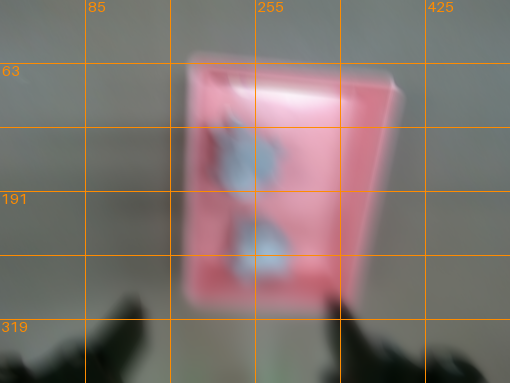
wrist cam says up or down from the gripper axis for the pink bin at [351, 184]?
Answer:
Up.
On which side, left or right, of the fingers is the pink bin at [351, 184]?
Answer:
Right.
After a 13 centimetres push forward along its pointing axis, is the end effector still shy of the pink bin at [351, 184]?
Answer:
Yep.
